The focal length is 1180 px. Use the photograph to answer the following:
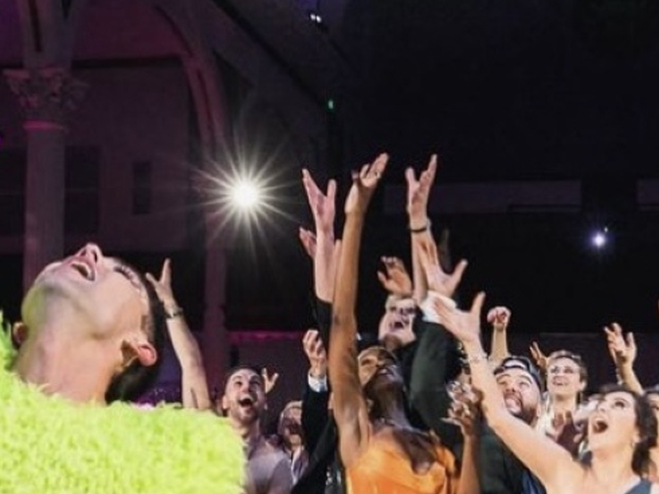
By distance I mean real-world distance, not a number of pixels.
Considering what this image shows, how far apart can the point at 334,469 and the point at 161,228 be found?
12.5 metres

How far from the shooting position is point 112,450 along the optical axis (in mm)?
1260

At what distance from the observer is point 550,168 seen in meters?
17.7

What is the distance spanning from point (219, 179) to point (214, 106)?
2.58 ft

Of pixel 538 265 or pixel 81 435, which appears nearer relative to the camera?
pixel 81 435

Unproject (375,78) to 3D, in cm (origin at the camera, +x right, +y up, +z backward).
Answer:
(72, 256, -1831)

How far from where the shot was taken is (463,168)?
18.1 meters

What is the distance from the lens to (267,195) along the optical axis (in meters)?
16.3

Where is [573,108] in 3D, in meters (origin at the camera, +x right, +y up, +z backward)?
(3.70, 2.09, -17.79)

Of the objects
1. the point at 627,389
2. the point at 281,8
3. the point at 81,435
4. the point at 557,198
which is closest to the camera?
the point at 81,435

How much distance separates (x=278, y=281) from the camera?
52.3 feet

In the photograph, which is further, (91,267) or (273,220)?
(273,220)

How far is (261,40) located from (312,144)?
8.52 feet

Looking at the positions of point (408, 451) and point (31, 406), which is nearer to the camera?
point (31, 406)

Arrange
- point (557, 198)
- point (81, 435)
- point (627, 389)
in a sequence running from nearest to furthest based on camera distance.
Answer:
point (81, 435), point (627, 389), point (557, 198)

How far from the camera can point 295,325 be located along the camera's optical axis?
15603 millimetres

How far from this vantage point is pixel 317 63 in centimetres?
1659

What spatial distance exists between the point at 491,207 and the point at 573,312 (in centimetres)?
298

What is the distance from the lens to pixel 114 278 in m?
1.41

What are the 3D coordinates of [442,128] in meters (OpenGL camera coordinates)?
(1.75, 1.81, -18.19)

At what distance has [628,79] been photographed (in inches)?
695

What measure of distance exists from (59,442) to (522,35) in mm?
17280

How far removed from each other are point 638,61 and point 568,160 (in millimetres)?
1778
